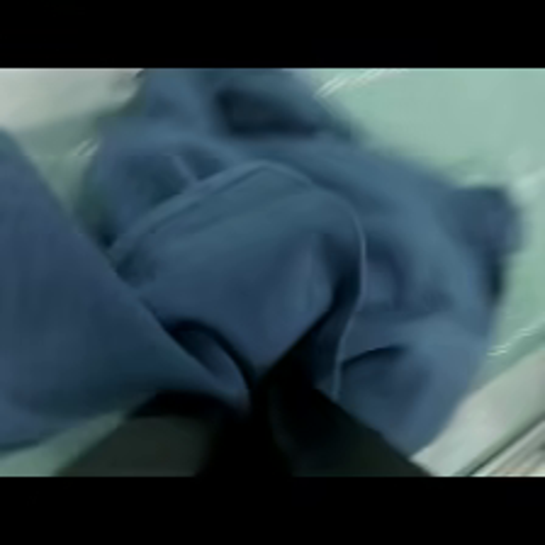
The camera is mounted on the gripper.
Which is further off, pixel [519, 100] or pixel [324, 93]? Pixel [519, 100]
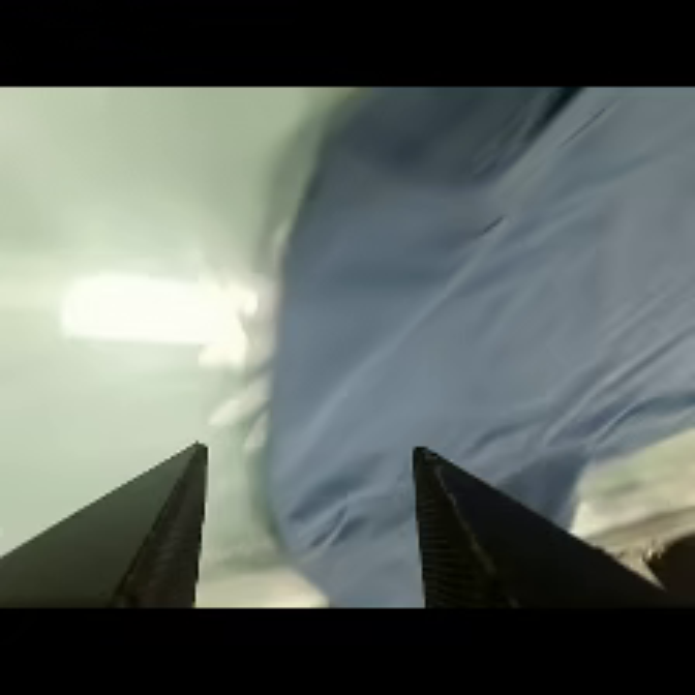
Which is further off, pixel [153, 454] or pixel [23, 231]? Pixel [153, 454]
